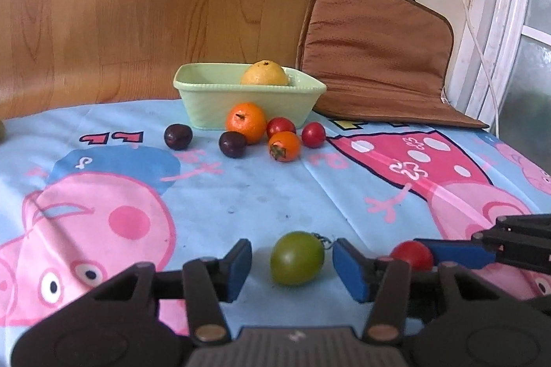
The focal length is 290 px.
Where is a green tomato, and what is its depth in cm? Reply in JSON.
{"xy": [297, 259], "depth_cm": 14.0}
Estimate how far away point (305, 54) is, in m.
0.468
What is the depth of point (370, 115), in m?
0.383
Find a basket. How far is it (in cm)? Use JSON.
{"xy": [210, 89], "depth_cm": 26.5}
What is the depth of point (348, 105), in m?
0.421
